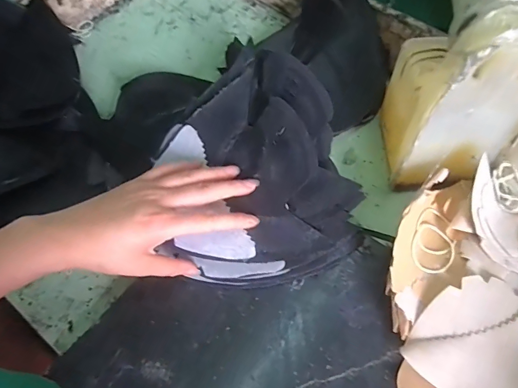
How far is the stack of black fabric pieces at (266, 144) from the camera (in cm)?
37.9
